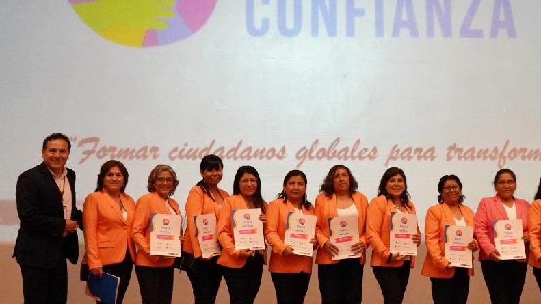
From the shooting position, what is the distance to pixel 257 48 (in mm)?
7485

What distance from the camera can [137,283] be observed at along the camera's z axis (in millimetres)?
7592

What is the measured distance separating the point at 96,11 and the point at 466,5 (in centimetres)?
347

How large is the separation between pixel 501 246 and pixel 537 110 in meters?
2.89

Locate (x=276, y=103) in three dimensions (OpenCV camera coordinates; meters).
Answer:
(0.06, -0.45, 7.43)

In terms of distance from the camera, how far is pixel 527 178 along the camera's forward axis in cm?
724

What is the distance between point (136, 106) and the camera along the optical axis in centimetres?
753

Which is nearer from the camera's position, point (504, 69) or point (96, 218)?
point (96, 218)

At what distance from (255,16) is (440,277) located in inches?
140

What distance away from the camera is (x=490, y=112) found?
24.0ft

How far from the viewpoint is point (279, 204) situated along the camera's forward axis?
16.7 feet

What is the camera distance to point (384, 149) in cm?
731

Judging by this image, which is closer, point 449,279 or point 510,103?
point 449,279

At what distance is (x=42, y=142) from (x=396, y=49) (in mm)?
3409

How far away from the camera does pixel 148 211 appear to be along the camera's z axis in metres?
4.96

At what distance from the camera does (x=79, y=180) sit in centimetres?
753

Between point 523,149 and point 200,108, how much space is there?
3.05 meters

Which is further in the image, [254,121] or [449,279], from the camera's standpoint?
[254,121]

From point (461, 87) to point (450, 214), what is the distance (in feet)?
8.66

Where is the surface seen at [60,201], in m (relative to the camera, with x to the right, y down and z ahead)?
(-1.21, 0.29, 4.83)

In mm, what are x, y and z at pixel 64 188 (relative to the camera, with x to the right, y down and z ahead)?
(-1207, 220, 4901)
